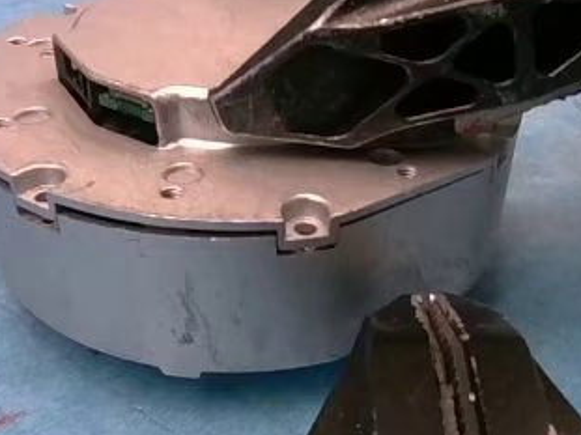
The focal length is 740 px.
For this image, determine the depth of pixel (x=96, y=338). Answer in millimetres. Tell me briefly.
110 mm or so.
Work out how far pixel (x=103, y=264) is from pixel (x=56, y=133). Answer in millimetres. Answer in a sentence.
That's roughly 24 mm.
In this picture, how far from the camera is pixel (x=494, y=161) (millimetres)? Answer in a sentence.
I'd say 109 mm.
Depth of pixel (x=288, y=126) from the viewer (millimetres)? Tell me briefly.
Maybe 102 mm.
